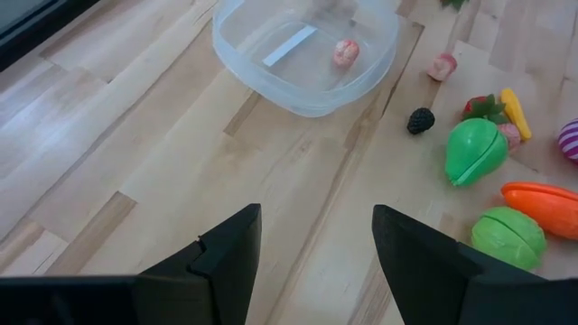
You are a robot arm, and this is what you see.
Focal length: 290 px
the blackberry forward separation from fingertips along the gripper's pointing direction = 18.8 centimeters
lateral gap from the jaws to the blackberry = Right 11.7 centimeters
